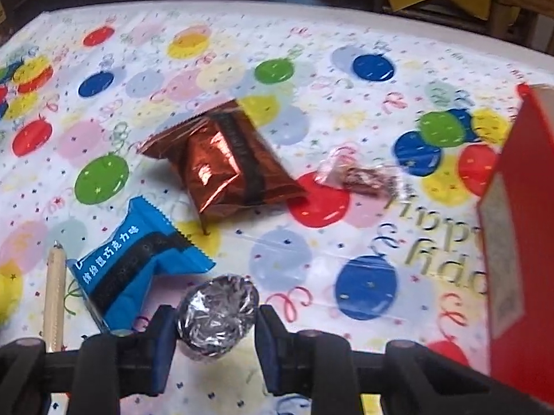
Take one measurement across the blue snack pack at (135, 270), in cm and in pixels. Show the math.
Physical size ≈ 6.7 cm
Edges: (96, 312), (176, 228)
Size in the image = √((176 − 96)² + (312 − 228)²) = 116 px
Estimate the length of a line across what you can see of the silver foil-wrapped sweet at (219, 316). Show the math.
Physical size ≈ 2.5 cm
Edges: (200, 283), (236, 344)
Size in the image = √((236 − 200)² + (344 − 283)²) = 71 px
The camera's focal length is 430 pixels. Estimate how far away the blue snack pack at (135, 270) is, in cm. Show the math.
Distance = focal length × physical size ÷ size in the image = 430 × 6.7 ÷ 116 = 24.8 cm
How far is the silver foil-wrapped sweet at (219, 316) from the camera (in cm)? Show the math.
Distance = focal length × physical size ÷ size in the image = 430 × 2.5 ÷ 71 = 15.1 cm
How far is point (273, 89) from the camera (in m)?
0.38
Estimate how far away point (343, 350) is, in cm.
8.9
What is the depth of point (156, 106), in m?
0.38
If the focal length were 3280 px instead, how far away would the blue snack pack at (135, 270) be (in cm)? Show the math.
Distance = focal length × physical size ÷ size in the image = 3280 × 6.7 ÷ 116 = 189.4 cm
